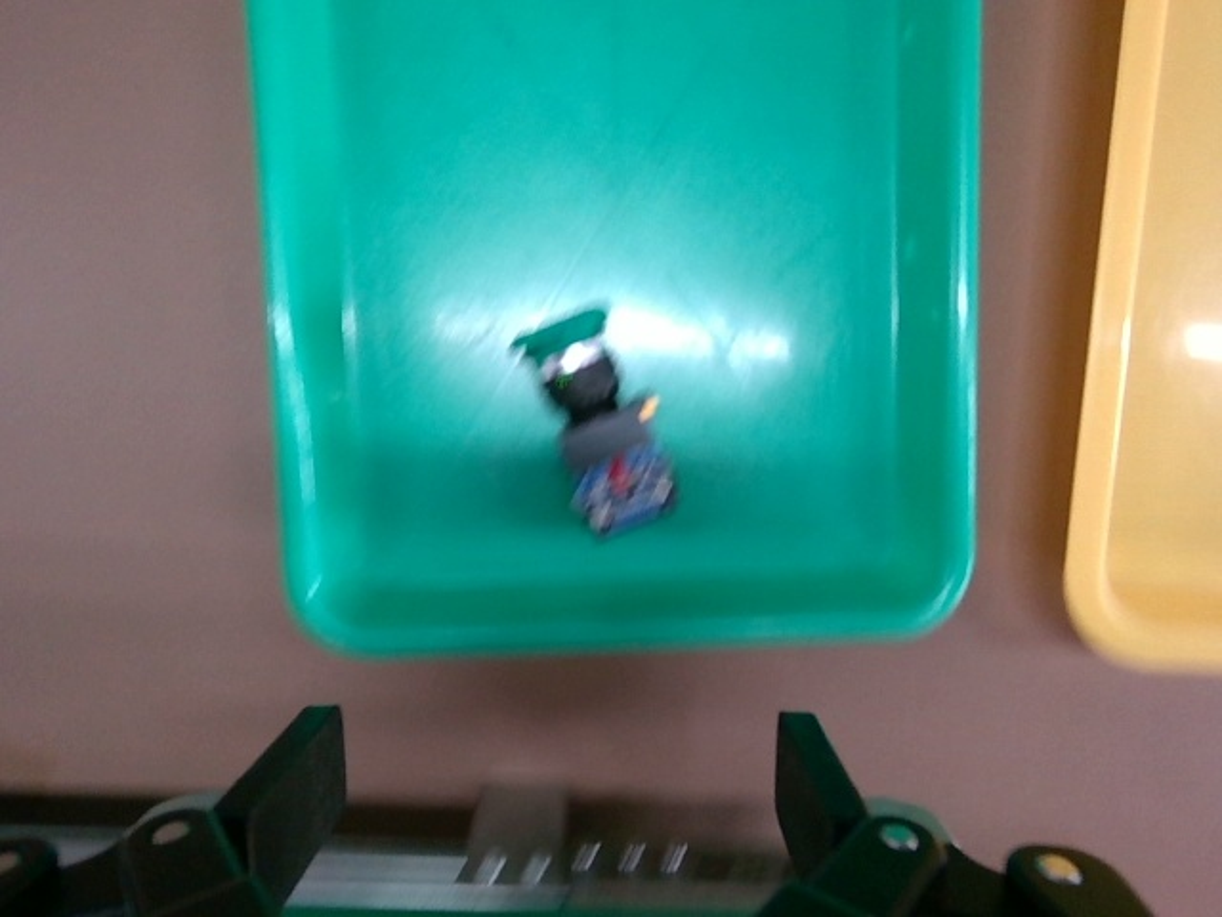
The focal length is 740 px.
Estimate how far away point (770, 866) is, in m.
0.249
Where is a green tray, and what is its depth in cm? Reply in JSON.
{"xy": [739, 172], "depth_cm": 28.0}
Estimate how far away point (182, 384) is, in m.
0.282
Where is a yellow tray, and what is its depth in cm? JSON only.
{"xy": [1142, 564], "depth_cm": 29.4}
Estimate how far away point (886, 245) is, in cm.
28.3
